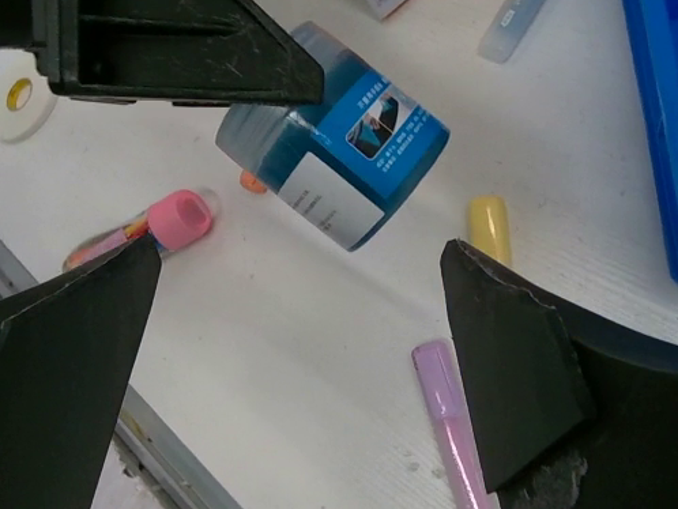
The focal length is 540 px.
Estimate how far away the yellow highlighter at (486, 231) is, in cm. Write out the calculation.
True size ≈ 2.4 cm
Endpoints: (469, 231), (508, 231)
Size in pixels = 508 - 469 = 39 px
Depth = focal length · true size / size in pixels = 540 · 2.4 / 39 = 33.2 cm
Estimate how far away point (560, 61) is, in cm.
36.4
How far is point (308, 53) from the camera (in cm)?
18.0
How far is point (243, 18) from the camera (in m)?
0.18
